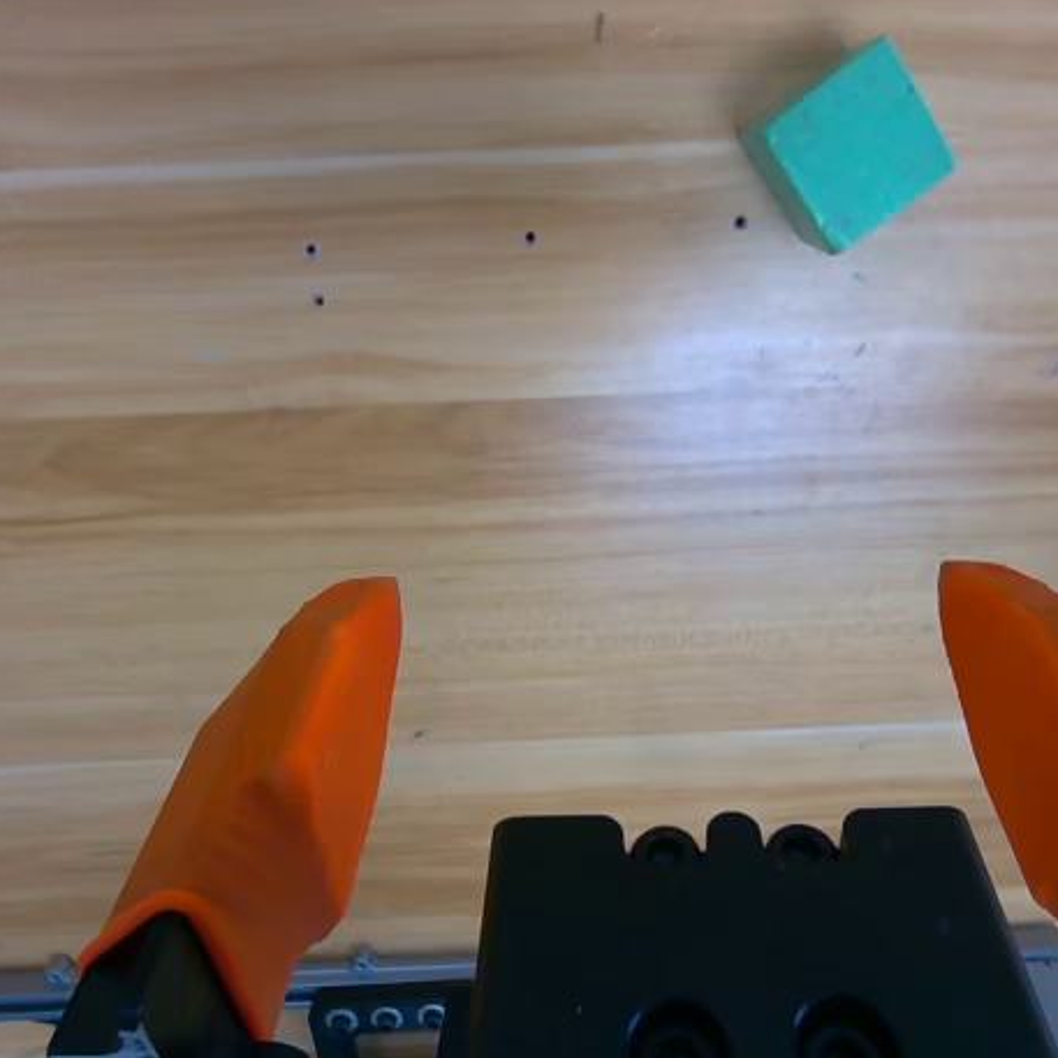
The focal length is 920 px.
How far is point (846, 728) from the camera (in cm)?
36.8
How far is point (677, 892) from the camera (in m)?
0.073
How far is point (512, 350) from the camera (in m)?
0.303
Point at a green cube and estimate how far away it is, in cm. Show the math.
Position in the image: (853, 151)
Edge pixels: (812, 89), (894, 212)
Size in pixels = √((894 - 812)² + (212 - 89)²) = 148 px
Actual size ≈ 3.9 cm
Distance = focal length × actual size / size in pixels = 920 × 3.9 / 148 = 24.2 cm
